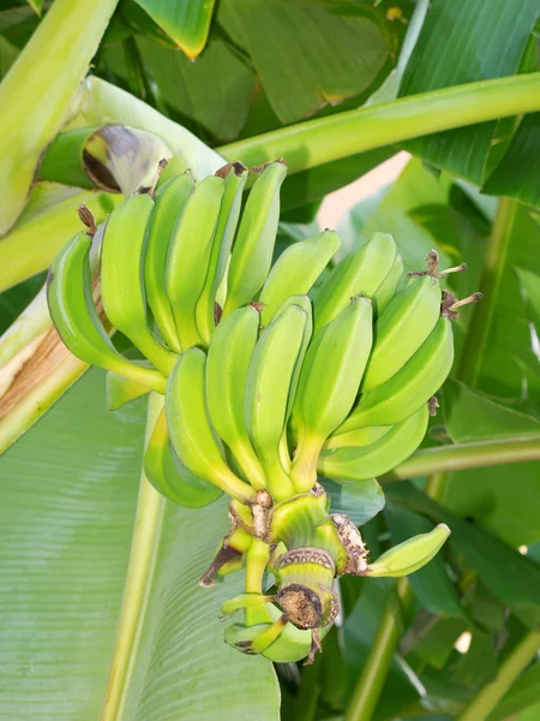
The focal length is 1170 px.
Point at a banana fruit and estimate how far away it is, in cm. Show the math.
Position in the image: (264, 380)
Edges: (160, 167), (336, 614)
Size in pixels = √((336 − 160)² + (614 − 167)²) = 480 px
Physical size ≈ 36.4 cm
Depth = focal length × physical size / size in pixels = 1170 × 36.4 / 480 = 88.7 cm
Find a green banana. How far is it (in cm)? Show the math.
Position in the image: (330, 385)
Edges: (297, 488), (359, 296)
Size in pixels = √((359 − 297)² + (488 − 296)²) = 202 px
Physical size ≈ 14.4 cm
Depth = focal length × physical size / size in pixels = 1170 × 14.4 / 202 = 83.4 cm
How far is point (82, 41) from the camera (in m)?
1.16
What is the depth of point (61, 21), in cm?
116.5
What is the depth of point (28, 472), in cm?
121.8
